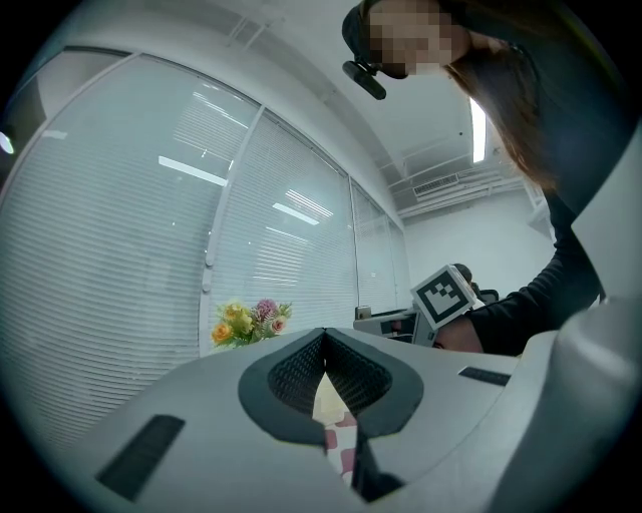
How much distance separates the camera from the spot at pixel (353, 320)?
1.150 m
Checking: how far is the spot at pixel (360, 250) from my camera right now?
1.425 m
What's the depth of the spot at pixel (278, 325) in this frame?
0.402 m
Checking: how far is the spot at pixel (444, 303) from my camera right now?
0.161 m
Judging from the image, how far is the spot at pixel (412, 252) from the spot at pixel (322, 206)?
2.825 m
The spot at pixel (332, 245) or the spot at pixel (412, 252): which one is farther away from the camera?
the spot at pixel (412, 252)
